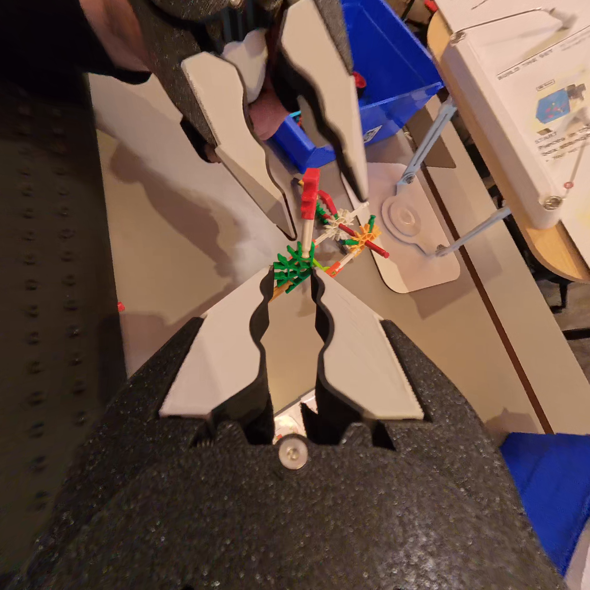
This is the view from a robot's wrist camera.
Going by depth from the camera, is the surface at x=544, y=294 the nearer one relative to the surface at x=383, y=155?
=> no
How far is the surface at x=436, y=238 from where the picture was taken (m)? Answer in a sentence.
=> The distance from the camera to the surface at x=436, y=238 is 0.41 m.
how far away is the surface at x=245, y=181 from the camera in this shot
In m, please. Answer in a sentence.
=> The z-distance from the camera to the surface at x=245, y=181 is 0.14 m.
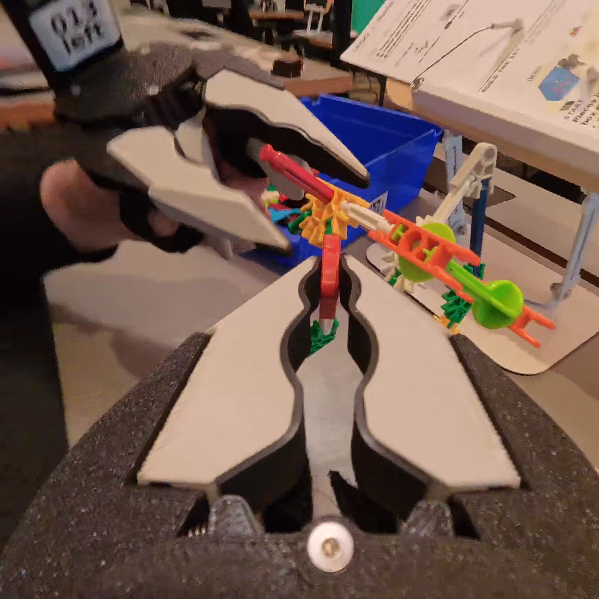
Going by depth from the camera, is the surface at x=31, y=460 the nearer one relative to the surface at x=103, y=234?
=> yes
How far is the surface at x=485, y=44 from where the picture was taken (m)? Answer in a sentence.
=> The distance from the camera to the surface at x=485, y=44 is 0.32 m.
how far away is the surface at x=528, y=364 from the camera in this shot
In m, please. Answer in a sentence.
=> The z-distance from the camera to the surface at x=528, y=364 is 0.31 m.
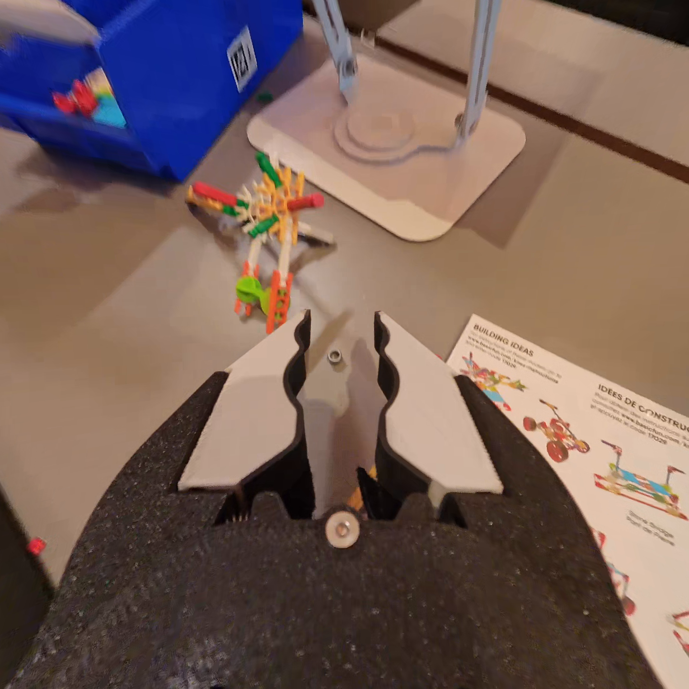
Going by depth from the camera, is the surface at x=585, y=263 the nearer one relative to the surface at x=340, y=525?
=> no
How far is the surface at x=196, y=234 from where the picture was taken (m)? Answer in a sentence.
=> The distance from the camera to the surface at x=196, y=234 is 0.25 m.
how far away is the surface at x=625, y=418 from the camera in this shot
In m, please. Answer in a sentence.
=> The z-distance from the camera to the surface at x=625, y=418 is 0.17 m.
